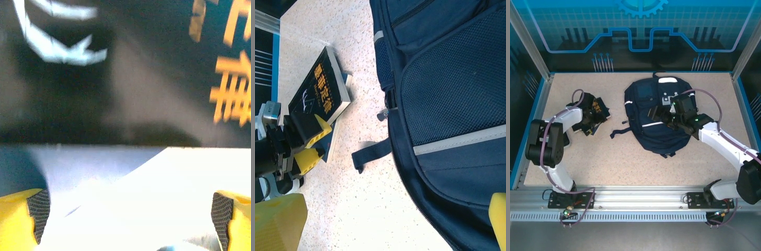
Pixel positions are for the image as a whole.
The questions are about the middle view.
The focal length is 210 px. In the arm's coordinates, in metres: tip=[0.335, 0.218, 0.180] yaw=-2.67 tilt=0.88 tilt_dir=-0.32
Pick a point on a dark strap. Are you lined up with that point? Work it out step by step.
Dark strap: pixel (370, 154)
Going straight down, the gripper lands at: (476, 179)
Gap right in the picture ≈ -0.184 m
Gap up in the picture ≈ 0.021 m
Picture right, in the arm's axes = (cos(yaw), sin(yaw)) = (cos(-2.67), sin(-2.67)) = (-0.891, -0.454)
Picture up, in the arm's axes = (-sin(yaw), cos(yaw)) = (0.454, -0.891)
Move = gap right * picture right + gap up * picture up = -0.184 * (-0.891, -0.454) + 0.021 * (0.454, -0.891) = (0.173, 0.065) m
Target = tip + move = (0.335, 0.218) + (0.173, 0.065) = (0.508, 0.283) m
Distance to move = sqrt(0.173^2 + 0.065^2) = 0.185 m
Lined up (within 0.02 m)? 0.185 >= 0.02, so no
